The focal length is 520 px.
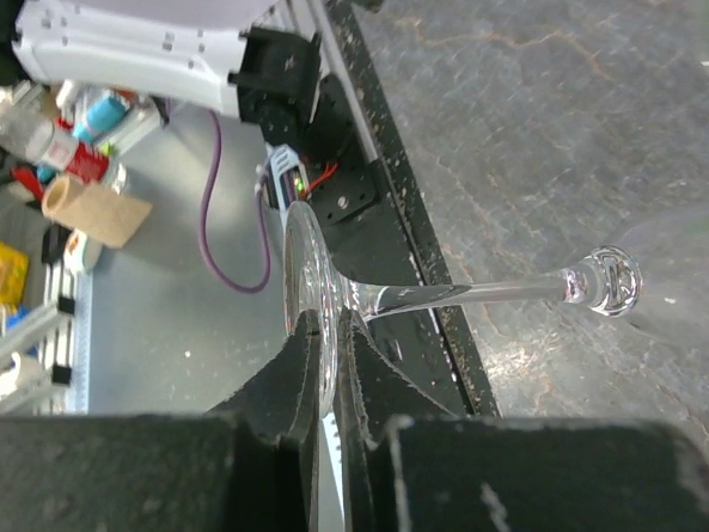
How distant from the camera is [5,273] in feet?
8.374

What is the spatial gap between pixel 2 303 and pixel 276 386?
2.955m

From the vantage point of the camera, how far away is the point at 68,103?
3.258 ft

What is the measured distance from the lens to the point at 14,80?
1.462ft

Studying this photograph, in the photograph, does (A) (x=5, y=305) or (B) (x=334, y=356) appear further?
(A) (x=5, y=305)

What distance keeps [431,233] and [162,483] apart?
1.477 feet

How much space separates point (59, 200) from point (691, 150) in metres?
0.704

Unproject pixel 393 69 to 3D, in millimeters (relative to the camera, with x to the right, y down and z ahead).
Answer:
(43, -216, 568)

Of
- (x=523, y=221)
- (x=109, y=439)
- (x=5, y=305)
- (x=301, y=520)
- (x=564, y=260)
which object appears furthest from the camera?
(x=5, y=305)

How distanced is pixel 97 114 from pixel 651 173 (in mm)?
827

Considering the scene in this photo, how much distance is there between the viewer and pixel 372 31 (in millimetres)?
610

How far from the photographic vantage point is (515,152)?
45.3 cm

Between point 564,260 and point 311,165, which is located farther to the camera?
point 311,165

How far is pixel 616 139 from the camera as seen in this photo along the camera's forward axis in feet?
1.345

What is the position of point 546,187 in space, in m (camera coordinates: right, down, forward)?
(0.157, -0.065, 0.427)

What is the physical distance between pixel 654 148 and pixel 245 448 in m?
0.438

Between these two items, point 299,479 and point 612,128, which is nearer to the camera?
point 299,479

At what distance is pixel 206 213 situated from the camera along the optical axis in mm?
650

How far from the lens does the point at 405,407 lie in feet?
0.261

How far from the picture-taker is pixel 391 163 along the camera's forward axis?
523 millimetres

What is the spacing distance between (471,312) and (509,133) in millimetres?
166

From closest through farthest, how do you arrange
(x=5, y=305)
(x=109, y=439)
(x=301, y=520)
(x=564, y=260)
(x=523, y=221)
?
1. (x=109, y=439)
2. (x=301, y=520)
3. (x=564, y=260)
4. (x=523, y=221)
5. (x=5, y=305)

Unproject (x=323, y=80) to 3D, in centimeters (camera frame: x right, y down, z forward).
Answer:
(-3.8, -22.2, 61.5)
